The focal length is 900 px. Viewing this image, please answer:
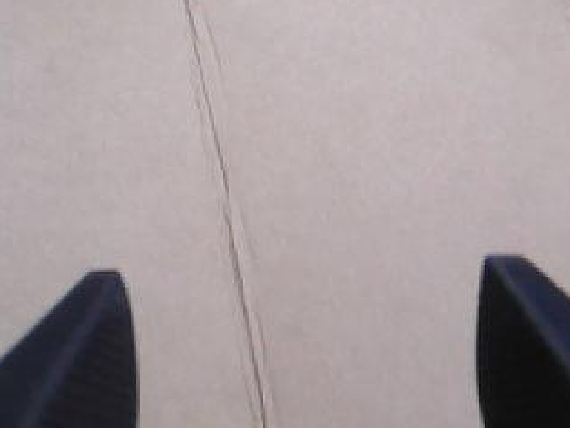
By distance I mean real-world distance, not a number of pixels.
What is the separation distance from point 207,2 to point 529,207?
0.592ft

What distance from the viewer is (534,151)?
1.177 ft

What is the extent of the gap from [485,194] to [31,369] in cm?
27.3

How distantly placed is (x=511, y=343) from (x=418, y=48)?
0.309 metres

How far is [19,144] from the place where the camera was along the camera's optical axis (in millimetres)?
364

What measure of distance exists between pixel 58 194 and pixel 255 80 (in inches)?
3.82

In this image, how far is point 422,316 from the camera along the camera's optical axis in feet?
1.024

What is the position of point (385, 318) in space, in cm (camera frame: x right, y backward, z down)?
(3.4, -31.2, 3.5)

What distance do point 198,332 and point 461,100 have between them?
15.2 cm

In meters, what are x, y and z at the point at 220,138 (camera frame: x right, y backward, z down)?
(-0.026, -0.365, -0.031)

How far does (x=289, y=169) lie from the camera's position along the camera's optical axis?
0.354 metres

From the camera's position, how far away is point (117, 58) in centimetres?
39.6

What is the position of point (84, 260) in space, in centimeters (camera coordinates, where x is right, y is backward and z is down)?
(-7.2, -32.8, 1.6)

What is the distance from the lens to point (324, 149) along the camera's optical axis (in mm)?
361

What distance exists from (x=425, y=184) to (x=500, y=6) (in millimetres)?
120

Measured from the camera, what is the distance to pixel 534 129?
14.44 inches

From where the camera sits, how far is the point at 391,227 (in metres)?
0.336

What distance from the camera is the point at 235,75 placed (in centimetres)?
38.9
